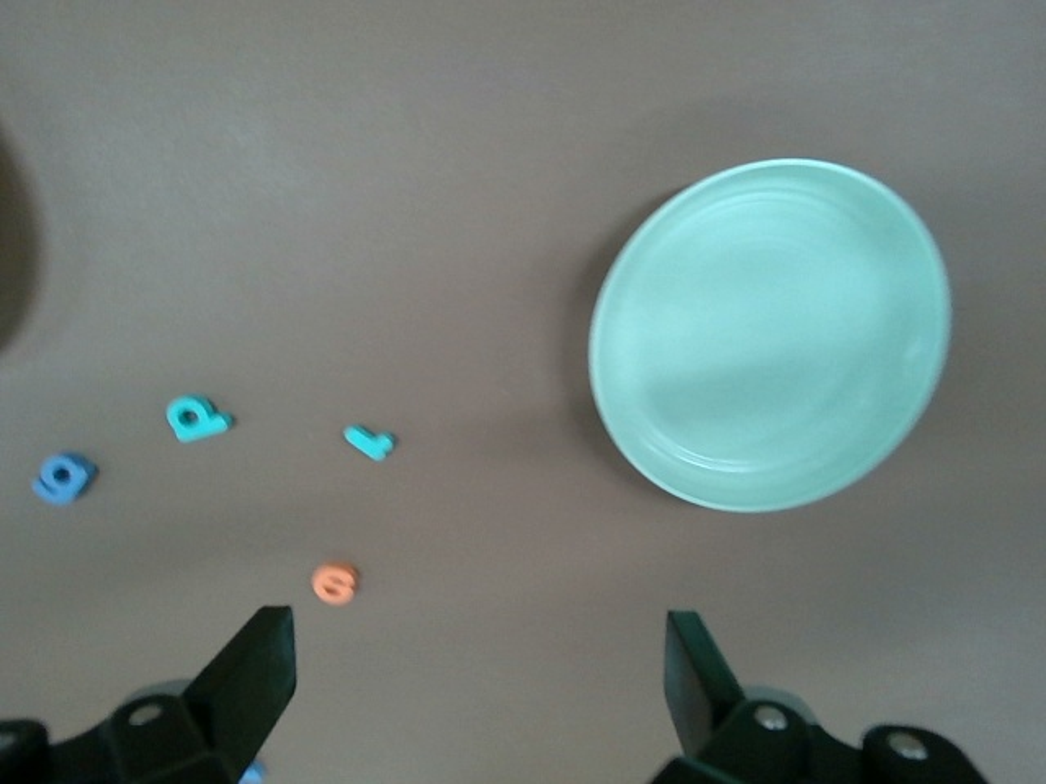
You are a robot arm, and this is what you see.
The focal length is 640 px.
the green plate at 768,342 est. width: 19.8cm.
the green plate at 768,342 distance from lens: 36.5cm.
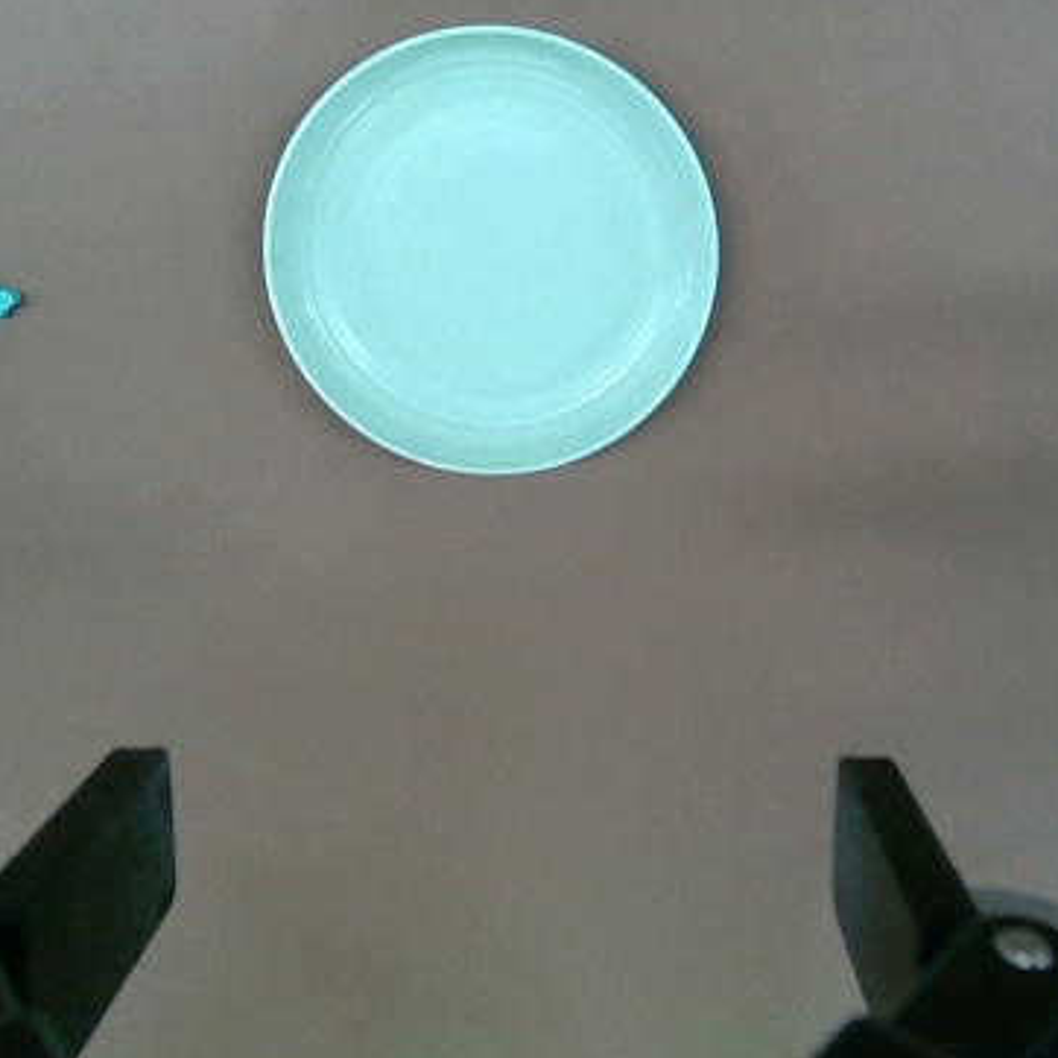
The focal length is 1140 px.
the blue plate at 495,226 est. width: 19.8cm.
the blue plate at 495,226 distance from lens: 51.0cm.
